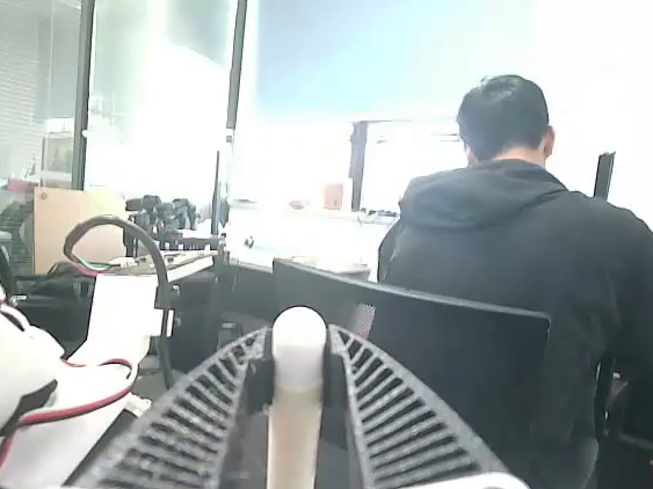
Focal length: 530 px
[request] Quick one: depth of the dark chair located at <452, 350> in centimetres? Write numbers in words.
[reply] Seventy-three centimetres
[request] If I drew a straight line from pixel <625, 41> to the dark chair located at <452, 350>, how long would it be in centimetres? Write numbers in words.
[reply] One hundred sixty-eight centimetres
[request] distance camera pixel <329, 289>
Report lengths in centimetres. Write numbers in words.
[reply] Eighty-three centimetres
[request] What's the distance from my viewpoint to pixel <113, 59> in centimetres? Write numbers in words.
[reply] Two hundred eighty-four centimetres
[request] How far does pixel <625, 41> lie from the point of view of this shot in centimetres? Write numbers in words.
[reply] One hundred eighty-six centimetres
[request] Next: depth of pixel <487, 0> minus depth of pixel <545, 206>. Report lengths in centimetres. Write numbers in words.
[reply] One hundred thirty-eight centimetres
